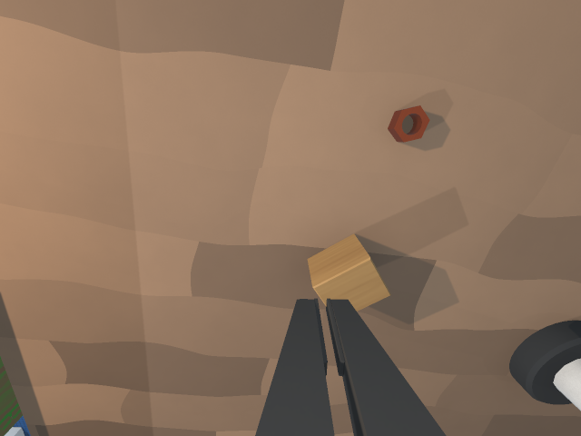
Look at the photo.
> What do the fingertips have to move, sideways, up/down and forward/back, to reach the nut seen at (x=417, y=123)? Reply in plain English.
About 70 millimetres to the right, 60 millimetres up and 98 millimetres forward.
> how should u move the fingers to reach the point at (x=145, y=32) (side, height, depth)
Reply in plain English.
Approximately 94 millimetres to the left, 108 millimetres up and 96 millimetres forward.
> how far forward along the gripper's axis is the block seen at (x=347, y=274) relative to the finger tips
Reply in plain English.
64 millimetres.
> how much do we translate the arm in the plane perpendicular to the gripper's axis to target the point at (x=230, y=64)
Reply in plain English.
Jog 47 millimetres to the left and 93 millimetres up.
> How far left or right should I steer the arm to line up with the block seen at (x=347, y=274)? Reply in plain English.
I'd say 25 millimetres to the right.
